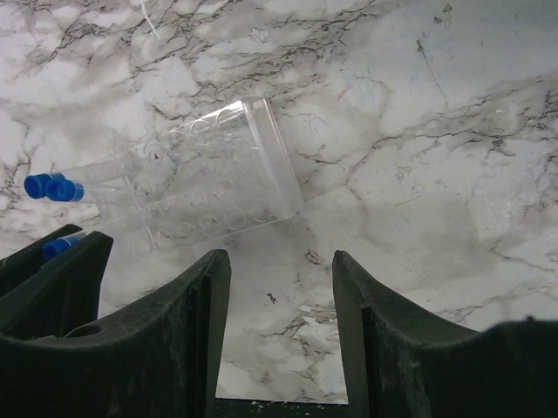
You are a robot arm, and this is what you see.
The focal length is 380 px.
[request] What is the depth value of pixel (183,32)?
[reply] About 25.5 centimeters.
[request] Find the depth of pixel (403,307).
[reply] About 8.7 centimeters.
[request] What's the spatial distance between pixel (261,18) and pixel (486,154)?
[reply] About 16.2 centimeters.
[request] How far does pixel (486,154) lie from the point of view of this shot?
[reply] About 21.9 centimeters.
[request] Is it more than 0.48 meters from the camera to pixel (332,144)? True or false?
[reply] False.
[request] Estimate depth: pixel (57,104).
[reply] About 29.8 centimeters.
